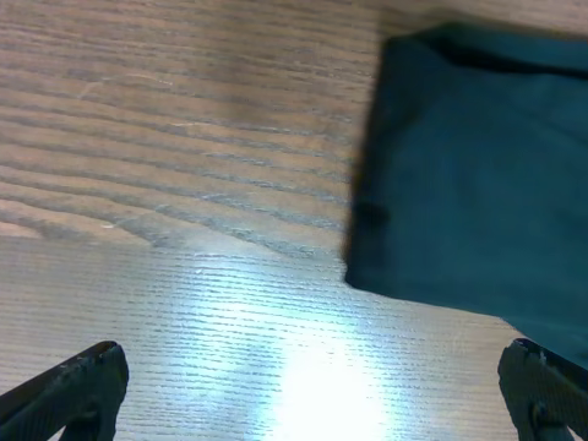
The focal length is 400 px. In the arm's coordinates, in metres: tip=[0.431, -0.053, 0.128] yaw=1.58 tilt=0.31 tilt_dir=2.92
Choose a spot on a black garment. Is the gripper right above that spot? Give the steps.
Black garment: at (528, 200)
Spot straight below the gripper: (296, 242)
Offset right in the image ~ 0.137 m
Offset up in the image ~ 0.025 m
Image right, in the arm's axes = (cos(yaw), sin(yaw)) = (cos(1.58), sin(1.58)) = (-0.009, 1.000)
Image up, in the arm's axes = (-sin(yaw), cos(yaw)) = (-1.000, -0.009)
Move = offset right * image right + offset up * image up = 0.137 * (-0.009, 1.000) + 0.025 * (-1.000, -0.009) = (-0.026, 0.137) m
Target = tip + move = (0.431, -0.053) + (-0.026, 0.137) = (0.405, 0.084) m
Distance to move = sqrt((-0.026)**2 + 0.137**2) = 0.139 m
Lined up (within 0.02 m)? 0.139 >= 0.02, so no
